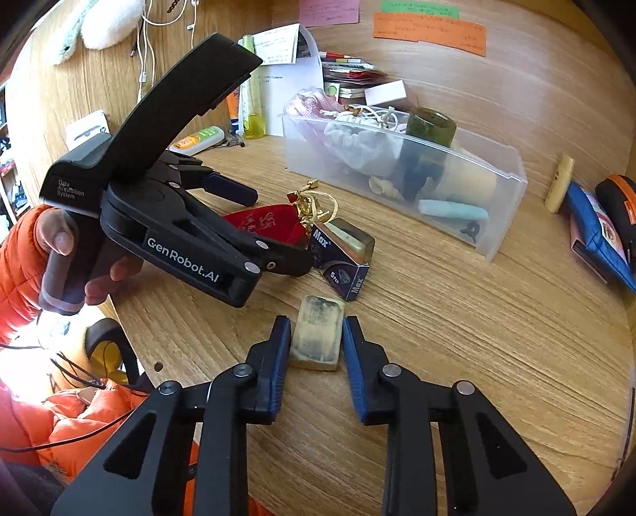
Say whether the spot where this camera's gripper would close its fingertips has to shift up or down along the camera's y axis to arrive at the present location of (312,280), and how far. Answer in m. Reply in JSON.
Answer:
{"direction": "up", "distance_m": 0.026}

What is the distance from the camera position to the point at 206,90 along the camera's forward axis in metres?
0.078

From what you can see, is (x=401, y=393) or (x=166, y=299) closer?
(x=401, y=393)

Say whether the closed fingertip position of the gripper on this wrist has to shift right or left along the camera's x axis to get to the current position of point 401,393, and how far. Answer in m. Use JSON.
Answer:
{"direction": "right", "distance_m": 0.026}

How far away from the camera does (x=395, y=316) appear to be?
137 millimetres

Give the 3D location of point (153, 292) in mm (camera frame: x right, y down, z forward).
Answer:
(-116, 20, 150)

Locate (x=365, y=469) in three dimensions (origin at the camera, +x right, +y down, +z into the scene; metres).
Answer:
(0.022, 0.088, 0.076)

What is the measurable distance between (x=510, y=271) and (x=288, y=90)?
0.425 m

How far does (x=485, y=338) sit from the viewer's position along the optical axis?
0.394ft

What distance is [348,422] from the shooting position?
0.094 meters

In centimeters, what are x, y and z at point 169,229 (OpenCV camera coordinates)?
(-5.5, -1.3, 8.2)

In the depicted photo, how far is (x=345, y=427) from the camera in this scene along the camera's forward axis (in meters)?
0.092

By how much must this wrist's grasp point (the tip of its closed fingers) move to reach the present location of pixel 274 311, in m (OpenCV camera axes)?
(-0.024, -0.009, 0.012)

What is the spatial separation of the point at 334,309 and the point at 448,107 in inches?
16.21

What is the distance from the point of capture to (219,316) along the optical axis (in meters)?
0.138

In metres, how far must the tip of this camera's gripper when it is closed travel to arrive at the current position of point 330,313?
0.013

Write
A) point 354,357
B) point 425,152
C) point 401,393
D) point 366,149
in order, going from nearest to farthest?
point 401,393 < point 354,357 < point 425,152 < point 366,149

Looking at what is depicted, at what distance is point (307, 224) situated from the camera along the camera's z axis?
174 millimetres

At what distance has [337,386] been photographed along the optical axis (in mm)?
108

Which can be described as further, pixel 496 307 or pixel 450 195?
pixel 450 195

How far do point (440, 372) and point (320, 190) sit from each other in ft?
0.673

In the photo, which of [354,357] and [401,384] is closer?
[401,384]

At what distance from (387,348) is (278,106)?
0.444 m

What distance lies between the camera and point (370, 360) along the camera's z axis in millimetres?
87

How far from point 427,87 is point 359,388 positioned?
1.518 ft

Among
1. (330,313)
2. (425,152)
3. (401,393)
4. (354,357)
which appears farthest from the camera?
(425,152)

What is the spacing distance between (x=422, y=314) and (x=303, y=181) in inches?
7.80
